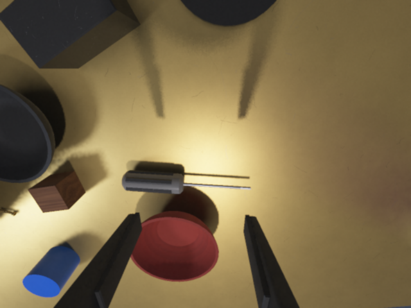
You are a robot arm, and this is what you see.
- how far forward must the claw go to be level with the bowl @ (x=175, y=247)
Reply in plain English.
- In the gripper's forward direction, the gap from the tips to the bowl @ (x=175, y=247) measures 7.8 cm.
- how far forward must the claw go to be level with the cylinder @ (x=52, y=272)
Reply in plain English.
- In the gripper's forward direction, the gap from the tips to the cylinder @ (x=52, y=272) measures 5.3 cm.
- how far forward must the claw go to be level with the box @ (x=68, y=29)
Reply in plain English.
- In the gripper's forward direction, the gap from the tips to the box @ (x=68, y=29) measures 4.1 cm.
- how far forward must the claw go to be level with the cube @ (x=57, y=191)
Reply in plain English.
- In the gripper's forward direction, the gap from the tips to the cube @ (x=57, y=191) measures 5.5 cm.
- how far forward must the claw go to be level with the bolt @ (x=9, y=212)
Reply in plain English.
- In the gripper's forward direction, the gap from the tips to the bolt @ (x=9, y=212) measures 8.0 cm.
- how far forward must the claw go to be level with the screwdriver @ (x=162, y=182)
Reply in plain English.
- In the gripper's forward direction, the gap from the tips to the screwdriver @ (x=162, y=182) measures 6.3 cm.
